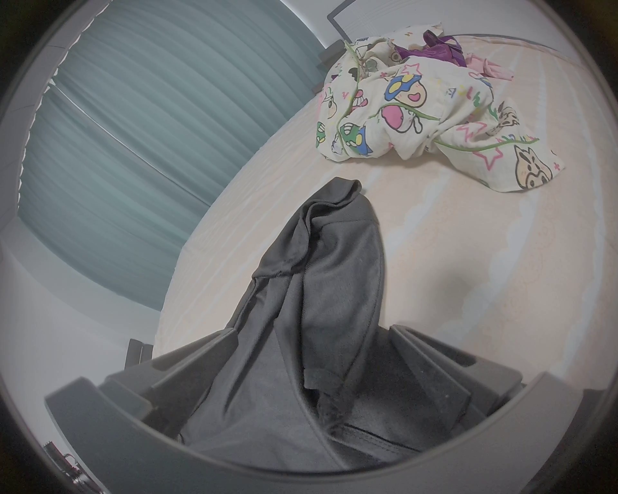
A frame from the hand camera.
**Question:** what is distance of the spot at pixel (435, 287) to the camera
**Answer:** About 3.6 inches from the camera.

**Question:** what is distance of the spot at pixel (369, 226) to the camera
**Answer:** About 5.2 inches from the camera.

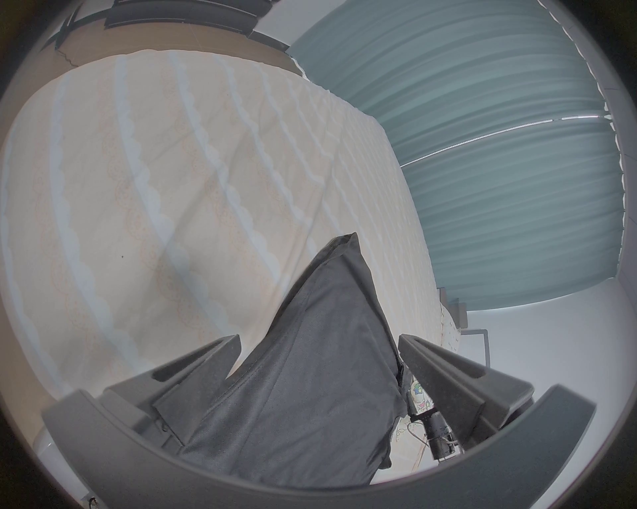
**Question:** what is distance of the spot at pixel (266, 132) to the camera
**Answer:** About 8.3 inches from the camera.

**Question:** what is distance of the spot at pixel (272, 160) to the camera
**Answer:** About 8.4 inches from the camera.

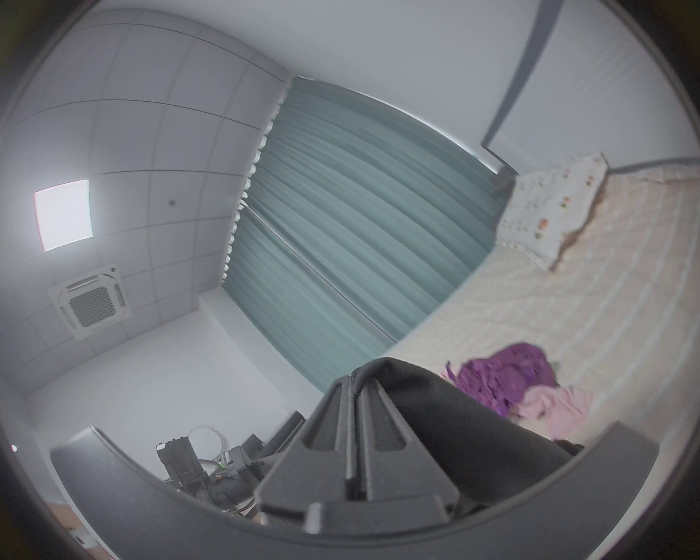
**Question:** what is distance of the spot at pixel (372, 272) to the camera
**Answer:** About 70.0 inches from the camera.

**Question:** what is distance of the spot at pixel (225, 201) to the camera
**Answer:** About 81.1 inches from the camera.

